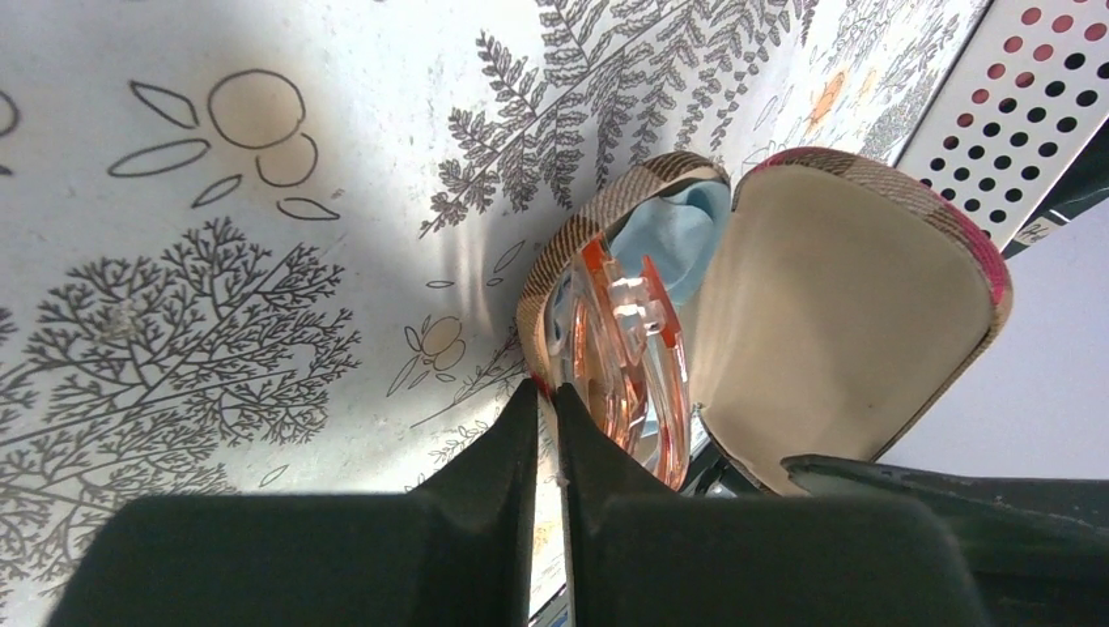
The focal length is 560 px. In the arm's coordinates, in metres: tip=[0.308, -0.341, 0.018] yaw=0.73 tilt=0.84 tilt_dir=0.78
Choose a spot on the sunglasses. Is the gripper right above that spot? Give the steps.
Sunglasses: at (629, 350)
Spot straight below the gripper: (523, 370)
Error right in the picture ≈ 0.010 m
Error up in the picture ≈ 0.020 m
Picture right, in the arm's axes = (cos(yaw), sin(yaw)) = (cos(0.73), sin(0.73)) = (0.745, 0.667)
Picture up, in the arm's axes = (-sin(yaw), cos(yaw)) = (-0.667, 0.745)
Move = error right * picture right + error up * picture up = 0.010 * (0.745, 0.667) + 0.020 * (-0.667, 0.745) = (-0.006, 0.022) m
New position = tip + move = (0.308, -0.341) + (-0.006, 0.022) = (0.302, -0.319) m
Distance to move = sqrt((-0.006)^2 + 0.022^2) = 0.023 m
Lined up (within 0.02 m)? 0.023 >= 0.02, so no
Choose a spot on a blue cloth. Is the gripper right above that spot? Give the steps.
Blue cloth: at (672, 229)
Spot straight below the gripper: (523, 370)
Error right in the picture ≈ 0.035 m
Error up in the picture ≈ 0.037 m
Picture right, in the arm's axes = (cos(yaw), sin(yaw)) = (cos(0.73), sin(0.73)) = (0.745, 0.667)
Picture up, in the arm's axes = (-sin(yaw), cos(yaw)) = (-0.667, 0.745)
Move = error right * picture right + error up * picture up = 0.035 * (0.745, 0.667) + 0.037 * (-0.667, 0.745) = (0.001, 0.051) m
New position = tip + move = (0.308, -0.341) + (0.001, 0.051) = (0.309, -0.290) m
Distance to move = sqrt(0.001^2 + 0.051^2) = 0.051 m
Lined up (within 0.02 m)? 0.051 >= 0.02, so no
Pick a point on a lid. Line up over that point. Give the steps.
Lid: at (837, 289)
Spot straight below the gripper: (523, 370)
Error right in the picture ≈ 0.065 m
Error up in the picture ≈ 0.020 m
Picture right, in the arm's axes = (cos(yaw), sin(yaw)) = (cos(0.73), sin(0.73)) = (0.745, 0.667)
Picture up, in the arm's axes = (-sin(yaw), cos(yaw)) = (-0.667, 0.745)
Move = error right * picture right + error up * picture up = 0.065 * (0.745, 0.667) + 0.020 * (-0.667, 0.745) = (0.035, 0.058) m
New position = tip + move = (0.308, -0.341) + (0.035, 0.058) = (0.343, -0.283) m
Distance to move = sqrt(0.035^2 + 0.058^2) = 0.068 m
Lined up already (within 0.02 m)? 0.068 >= 0.02, so no
